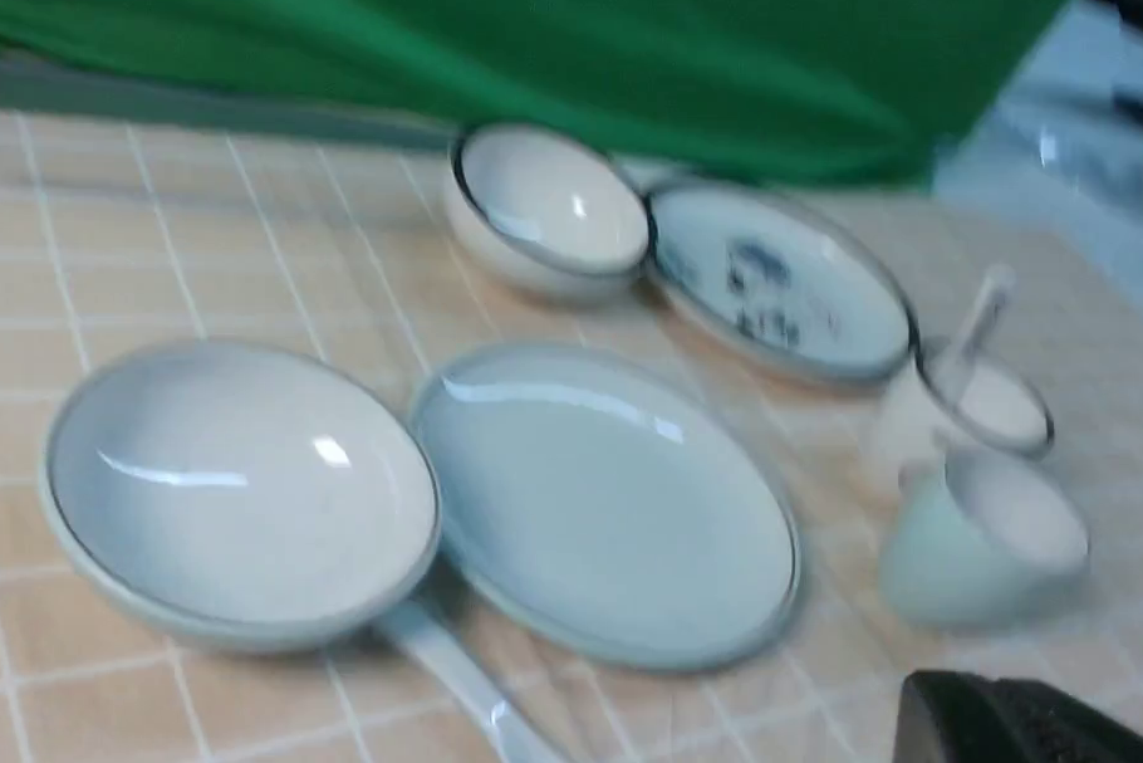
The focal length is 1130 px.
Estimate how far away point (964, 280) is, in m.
0.80
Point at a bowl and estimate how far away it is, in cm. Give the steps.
Location: (548, 219)
Opposite edges: (447, 173), (645, 256)
Apparent size = √((645 - 447)² + (256 - 173)²) = 215 px
True size ≈ 10.3 cm
Depth = focal length · true size / apparent size = 1130 · 10.3 / 215 = 54.1 cm
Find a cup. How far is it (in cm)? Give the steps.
Location: (989, 546)
Opposite edges: (903, 617), (1052, 480)
Apparent size = √((1052 - 903)² + (617 - 480)²) = 202 px
True size ≈ 9.1 cm
Depth = focal length · true size / apparent size = 1130 · 9.1 / 202 = 50.9 cm
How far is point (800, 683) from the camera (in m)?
0.46
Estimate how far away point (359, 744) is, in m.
0.37
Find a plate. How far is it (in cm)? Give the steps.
Location: (621, 527)
Opposite edges: (418, 394), (783, 623)
Apparent size = √((783 - 418)² + (623 - 394)²) = 431 px
True size ≈ 17.4 cm
Depth = focal length · true size / apparent size = 1130 · 17.4 / 431 = 45.6 cm
